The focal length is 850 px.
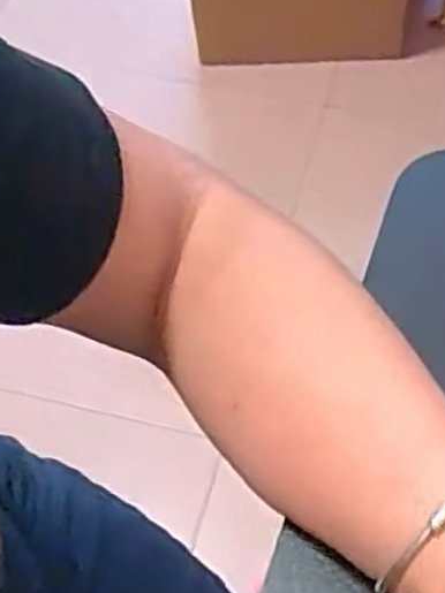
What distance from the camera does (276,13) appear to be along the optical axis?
5.329ft

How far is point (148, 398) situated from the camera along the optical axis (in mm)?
1191

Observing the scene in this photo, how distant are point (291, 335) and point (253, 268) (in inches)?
1.24

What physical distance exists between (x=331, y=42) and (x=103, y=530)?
4.116ft

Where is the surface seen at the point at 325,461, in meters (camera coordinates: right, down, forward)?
(0.034, 0.054, 0.273)

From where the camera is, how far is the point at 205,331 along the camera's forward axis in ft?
1.011

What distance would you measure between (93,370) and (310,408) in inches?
37.45

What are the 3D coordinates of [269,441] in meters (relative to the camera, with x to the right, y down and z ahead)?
(0.016, 0.051, 0.291)

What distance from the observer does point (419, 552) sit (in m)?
0.244

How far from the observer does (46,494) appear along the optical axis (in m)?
0.551

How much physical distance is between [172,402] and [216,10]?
2.695 feet

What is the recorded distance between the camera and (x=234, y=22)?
1667 millimetres

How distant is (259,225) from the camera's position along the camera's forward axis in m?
0.327

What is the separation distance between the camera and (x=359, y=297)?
306 millimetres

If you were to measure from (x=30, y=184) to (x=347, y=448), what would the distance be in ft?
0.442

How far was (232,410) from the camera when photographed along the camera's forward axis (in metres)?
0.304

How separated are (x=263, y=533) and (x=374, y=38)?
3.025 ft

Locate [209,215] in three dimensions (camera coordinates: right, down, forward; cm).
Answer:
(-0.4, -2.9, 32.6)
